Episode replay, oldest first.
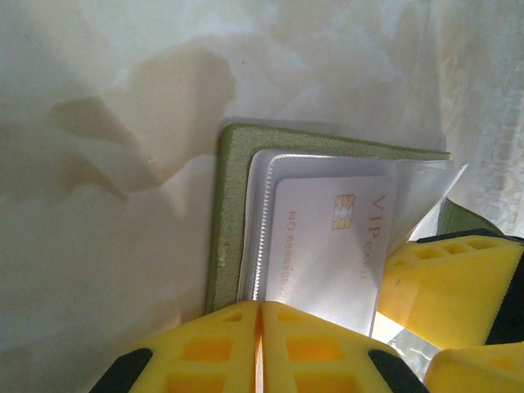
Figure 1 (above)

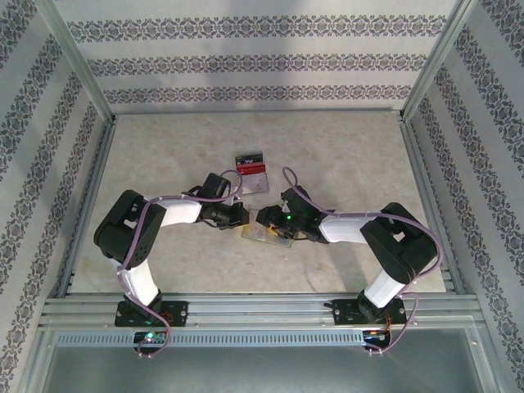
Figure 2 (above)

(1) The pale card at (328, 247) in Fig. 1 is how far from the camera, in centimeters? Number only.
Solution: 9.9
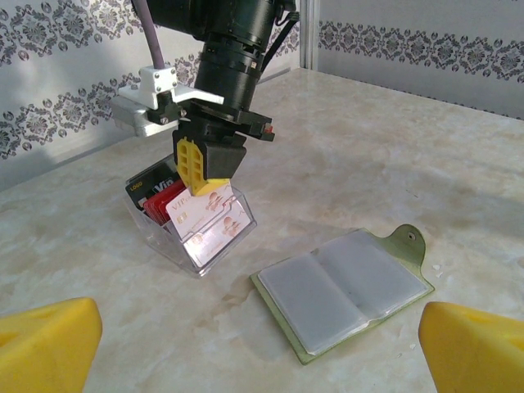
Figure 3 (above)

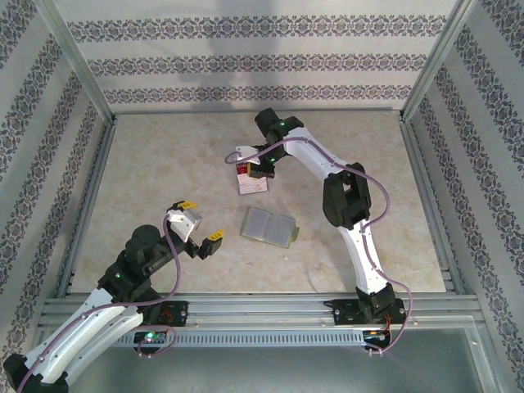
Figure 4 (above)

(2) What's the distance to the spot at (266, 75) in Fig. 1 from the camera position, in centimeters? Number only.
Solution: 8.4
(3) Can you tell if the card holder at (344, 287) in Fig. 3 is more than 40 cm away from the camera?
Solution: no
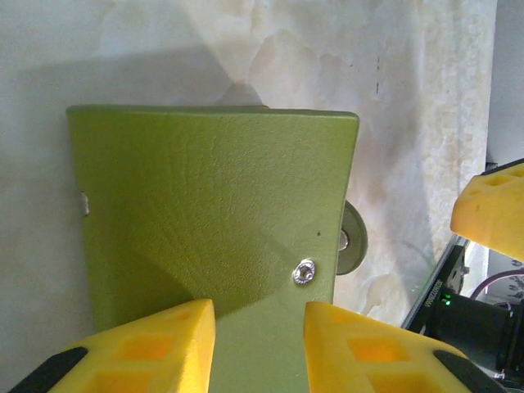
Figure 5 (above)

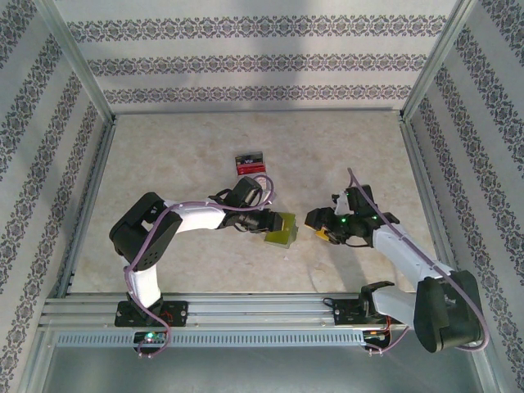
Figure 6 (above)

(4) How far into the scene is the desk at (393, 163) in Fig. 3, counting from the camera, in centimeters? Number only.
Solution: 49.6
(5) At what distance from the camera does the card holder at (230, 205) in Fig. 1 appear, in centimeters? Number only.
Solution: 8.2
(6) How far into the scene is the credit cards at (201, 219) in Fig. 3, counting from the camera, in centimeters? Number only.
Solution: 36.0
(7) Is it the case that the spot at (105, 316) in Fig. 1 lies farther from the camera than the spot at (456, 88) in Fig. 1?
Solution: no
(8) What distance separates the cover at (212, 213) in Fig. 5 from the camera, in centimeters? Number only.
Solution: 8.5
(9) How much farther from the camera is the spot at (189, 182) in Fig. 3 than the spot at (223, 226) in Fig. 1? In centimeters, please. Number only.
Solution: 25.0
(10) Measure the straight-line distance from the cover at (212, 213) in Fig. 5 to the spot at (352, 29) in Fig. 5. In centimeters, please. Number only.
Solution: 13.7
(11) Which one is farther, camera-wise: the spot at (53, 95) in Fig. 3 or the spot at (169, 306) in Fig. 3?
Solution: spot at (53, 95) in Fig. 3
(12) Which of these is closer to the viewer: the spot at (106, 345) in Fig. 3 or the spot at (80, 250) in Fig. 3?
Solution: spot at (106, 345) in Fig. 3
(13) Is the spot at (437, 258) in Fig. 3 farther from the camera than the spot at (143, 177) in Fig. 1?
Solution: yes
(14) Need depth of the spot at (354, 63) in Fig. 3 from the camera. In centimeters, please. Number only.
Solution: 84.1
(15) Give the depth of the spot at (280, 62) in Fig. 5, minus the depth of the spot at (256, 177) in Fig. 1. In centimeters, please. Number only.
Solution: 4.8
